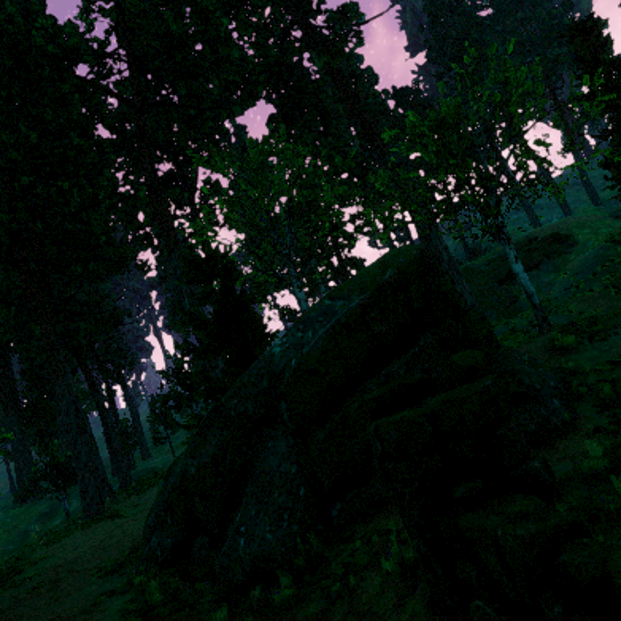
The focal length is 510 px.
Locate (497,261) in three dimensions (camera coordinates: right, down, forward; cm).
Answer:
(1638, -437, 4429)

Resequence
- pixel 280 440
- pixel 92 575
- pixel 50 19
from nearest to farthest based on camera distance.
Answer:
pixel 280 440 → pixel 92 575 → pixel 50 19

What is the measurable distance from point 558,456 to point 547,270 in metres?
36.9

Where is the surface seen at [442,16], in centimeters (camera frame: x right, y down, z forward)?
(1489, -3323, 5645)

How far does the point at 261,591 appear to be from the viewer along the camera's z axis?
8269 mm

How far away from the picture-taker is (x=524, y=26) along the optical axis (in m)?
58.0

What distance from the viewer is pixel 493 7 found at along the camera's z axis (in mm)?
64020

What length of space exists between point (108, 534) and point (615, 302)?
27602 millimetres

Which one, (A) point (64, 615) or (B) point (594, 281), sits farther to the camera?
(B) point (594, 281)

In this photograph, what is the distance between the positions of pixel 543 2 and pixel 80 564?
7188 cm

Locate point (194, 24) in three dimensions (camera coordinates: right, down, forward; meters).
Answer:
(-6.47, -16.02, 27.96)

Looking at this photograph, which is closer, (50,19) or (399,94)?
(50,19)

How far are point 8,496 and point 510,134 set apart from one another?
80065 mm

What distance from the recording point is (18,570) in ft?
48.7

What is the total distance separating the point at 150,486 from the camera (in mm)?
23461

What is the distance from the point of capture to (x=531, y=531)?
9.76 feet

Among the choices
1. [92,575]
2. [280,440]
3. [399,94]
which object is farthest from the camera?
[399,94]

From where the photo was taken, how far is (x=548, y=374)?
11.9 m

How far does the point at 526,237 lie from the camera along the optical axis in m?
46.8

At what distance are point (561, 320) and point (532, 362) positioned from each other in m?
18.3

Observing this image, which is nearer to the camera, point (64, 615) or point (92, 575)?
point (64, 615)

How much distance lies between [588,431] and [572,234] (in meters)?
41.0

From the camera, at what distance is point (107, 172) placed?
25394mm
